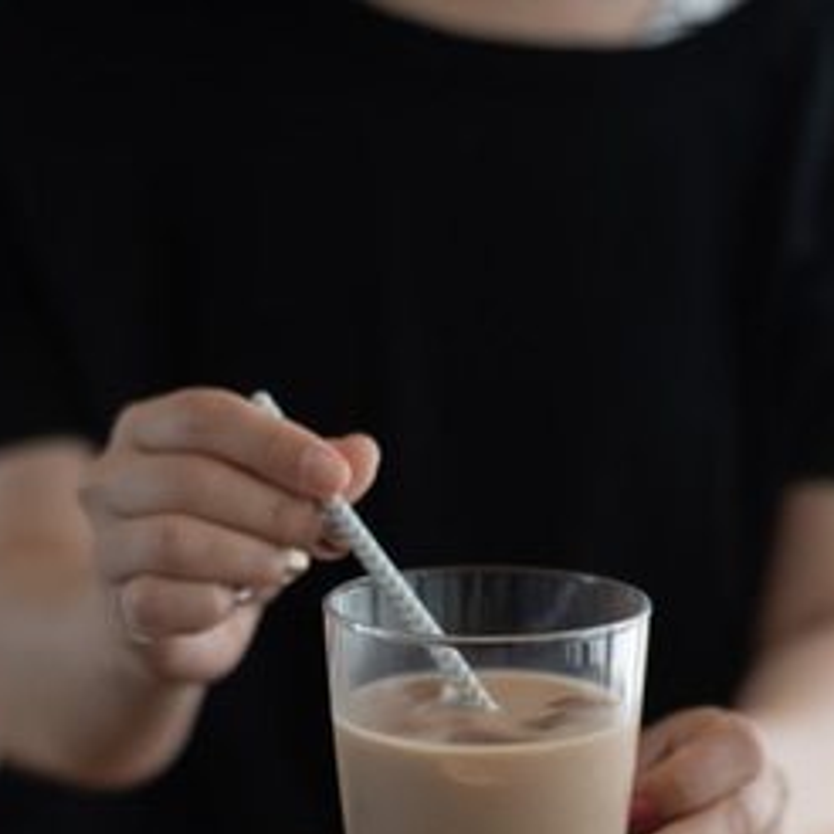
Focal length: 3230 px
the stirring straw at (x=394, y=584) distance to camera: 82.2cm
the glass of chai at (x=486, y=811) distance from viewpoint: 80.0cm
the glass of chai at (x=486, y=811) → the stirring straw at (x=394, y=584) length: 6.5cm
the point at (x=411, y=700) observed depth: 80.3cm
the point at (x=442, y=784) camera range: 79.9cm
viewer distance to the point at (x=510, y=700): 79.7cm
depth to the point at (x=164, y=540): 86.3cm
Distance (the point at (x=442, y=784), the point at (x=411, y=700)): 2.3cm
